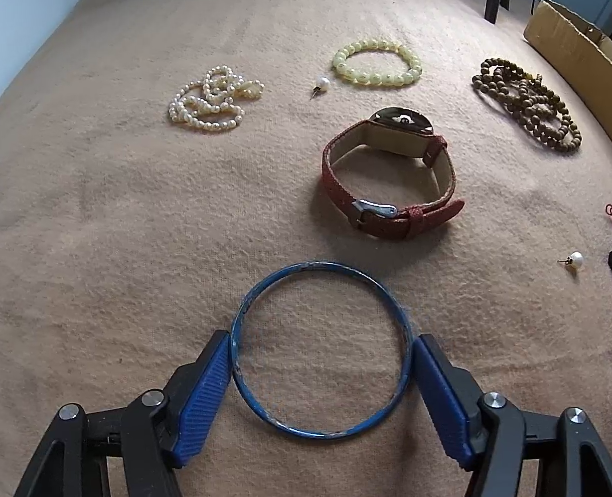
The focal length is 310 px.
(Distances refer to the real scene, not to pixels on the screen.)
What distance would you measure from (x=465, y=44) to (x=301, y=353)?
0.28 meters

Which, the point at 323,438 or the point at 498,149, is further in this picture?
the point at 498,149

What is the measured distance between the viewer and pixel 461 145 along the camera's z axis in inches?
5.87

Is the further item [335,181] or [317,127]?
[317,127]

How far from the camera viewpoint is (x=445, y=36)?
20.3 cm

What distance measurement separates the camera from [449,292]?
119 millimetres

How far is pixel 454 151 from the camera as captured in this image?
0.15m

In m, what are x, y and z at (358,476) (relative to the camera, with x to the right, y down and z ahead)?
(0.019, 0.086, 0.093)

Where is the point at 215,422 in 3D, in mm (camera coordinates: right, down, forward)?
(-35, 66, 101)

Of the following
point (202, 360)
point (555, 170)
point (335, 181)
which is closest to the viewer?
point (202, 360)

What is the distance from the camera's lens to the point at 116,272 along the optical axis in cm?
12.2

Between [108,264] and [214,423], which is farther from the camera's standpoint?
[108,264]

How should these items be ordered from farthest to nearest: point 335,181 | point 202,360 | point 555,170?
point 555,170 → point 335,181 → point 202,360

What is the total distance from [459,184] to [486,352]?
0.268ft

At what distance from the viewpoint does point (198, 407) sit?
76mm

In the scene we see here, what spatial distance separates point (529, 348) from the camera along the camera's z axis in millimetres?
108

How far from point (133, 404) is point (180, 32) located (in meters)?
0.27

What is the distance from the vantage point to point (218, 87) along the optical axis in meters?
0.16

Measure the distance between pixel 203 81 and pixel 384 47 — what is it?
12.9 centimetres

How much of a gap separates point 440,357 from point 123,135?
0.645ft

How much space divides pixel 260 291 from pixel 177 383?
0.165 feet

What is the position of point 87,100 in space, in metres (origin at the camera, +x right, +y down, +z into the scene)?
(-0.166, -0.112, 0.170)

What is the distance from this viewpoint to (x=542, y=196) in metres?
0.14
